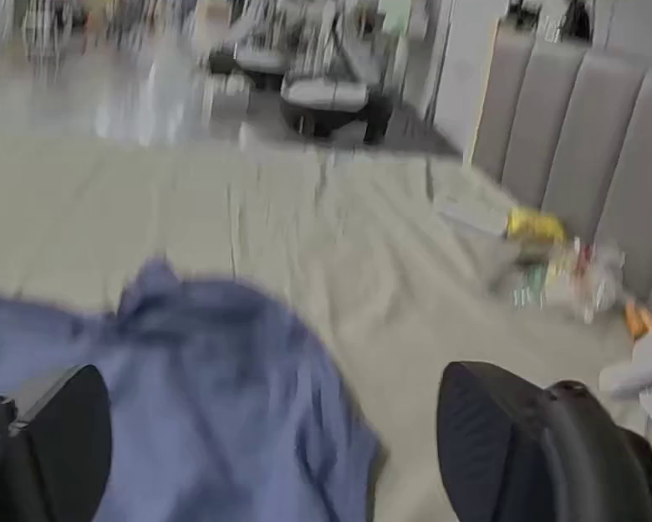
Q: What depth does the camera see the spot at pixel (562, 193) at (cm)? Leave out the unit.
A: 83.5
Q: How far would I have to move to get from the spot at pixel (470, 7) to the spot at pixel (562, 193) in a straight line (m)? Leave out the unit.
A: 2.622
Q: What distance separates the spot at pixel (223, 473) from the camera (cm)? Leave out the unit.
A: 35.2
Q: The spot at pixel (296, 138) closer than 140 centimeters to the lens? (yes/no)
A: No
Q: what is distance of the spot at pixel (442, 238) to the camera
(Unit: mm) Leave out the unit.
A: 775
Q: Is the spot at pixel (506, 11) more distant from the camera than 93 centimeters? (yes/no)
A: Yes
